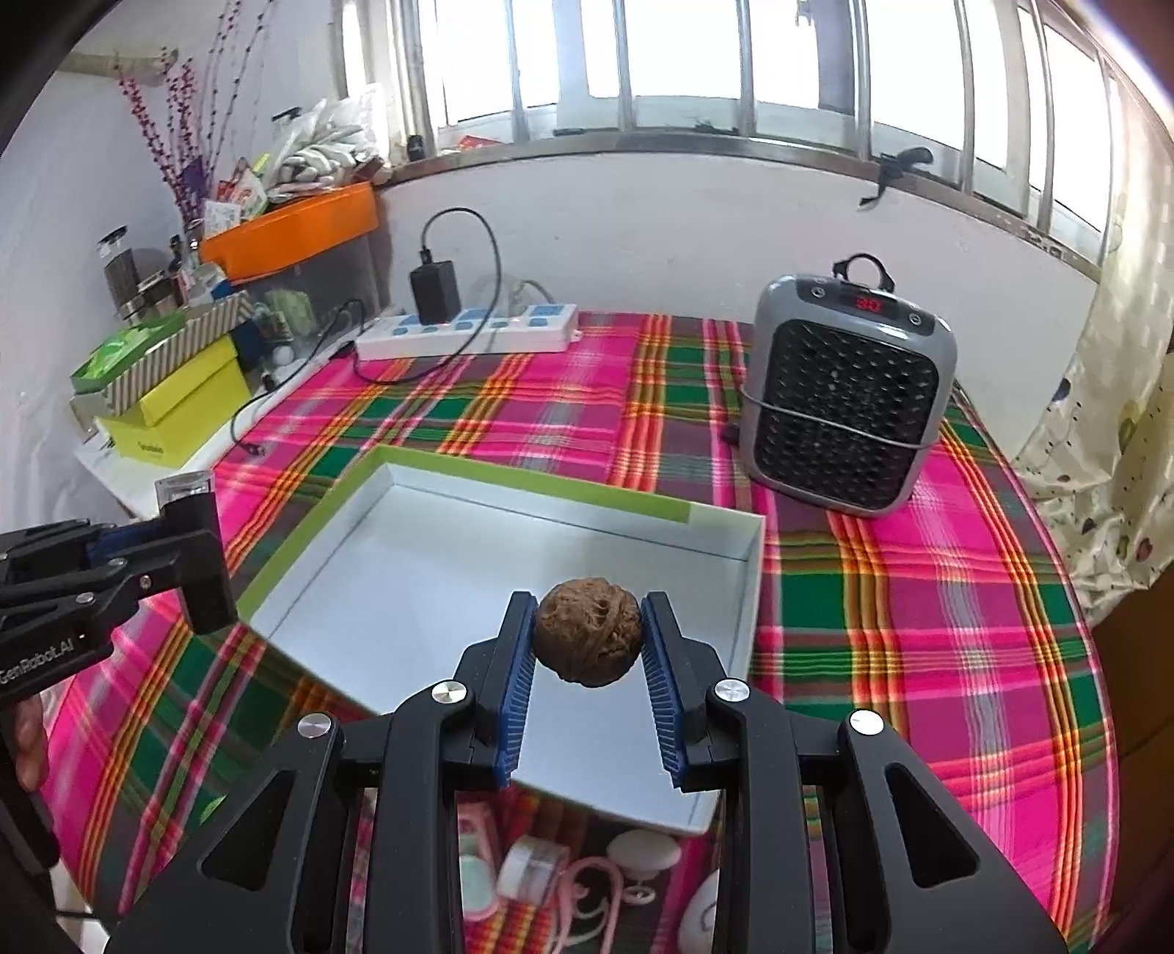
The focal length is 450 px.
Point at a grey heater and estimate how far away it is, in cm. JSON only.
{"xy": [844, 411], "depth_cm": 20.6}
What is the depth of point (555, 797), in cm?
12.5
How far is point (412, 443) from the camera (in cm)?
33.0
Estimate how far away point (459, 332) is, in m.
0.436
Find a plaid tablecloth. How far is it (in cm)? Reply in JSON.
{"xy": [917, 660], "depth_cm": 17.1}
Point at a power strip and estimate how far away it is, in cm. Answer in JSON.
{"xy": [464, 328], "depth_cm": 43.8}
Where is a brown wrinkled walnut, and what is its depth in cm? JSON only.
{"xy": [587, 632], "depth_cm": 9.9}
